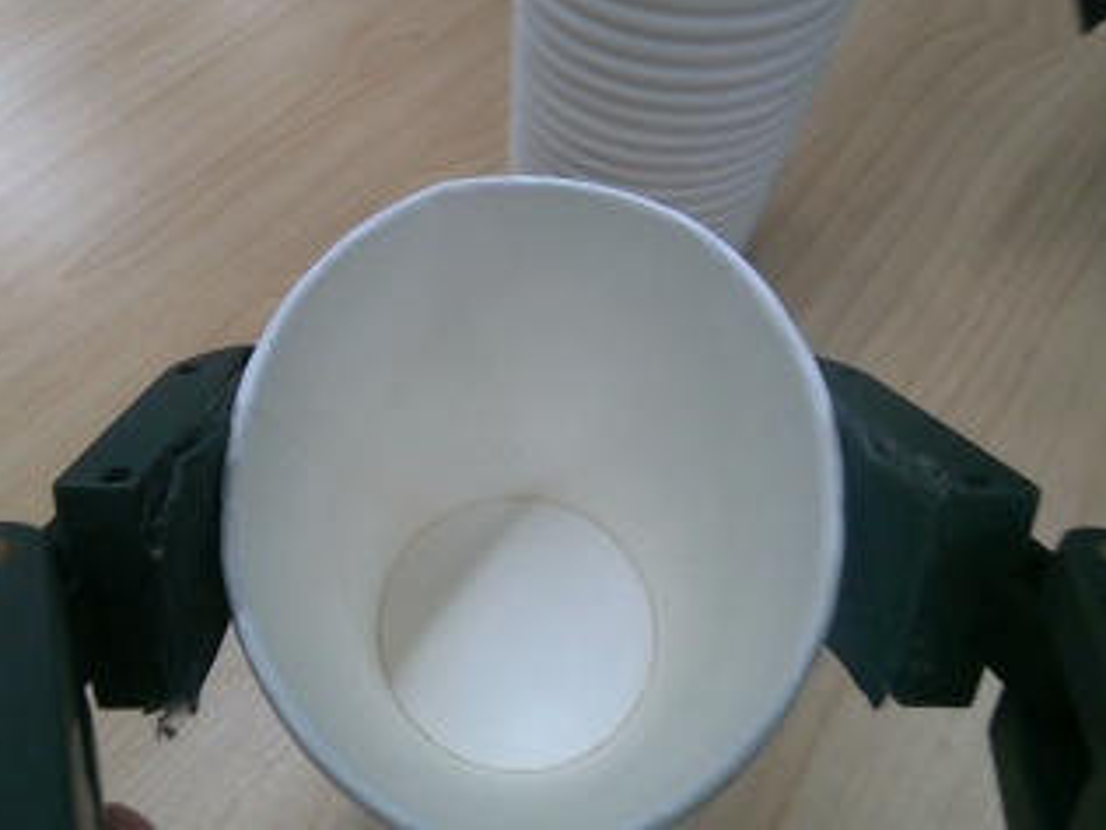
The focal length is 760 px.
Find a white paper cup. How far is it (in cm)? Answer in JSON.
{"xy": [537, 506], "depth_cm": 15.2}
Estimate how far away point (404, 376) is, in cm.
11.3
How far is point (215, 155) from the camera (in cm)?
25.3
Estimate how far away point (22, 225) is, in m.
0.239
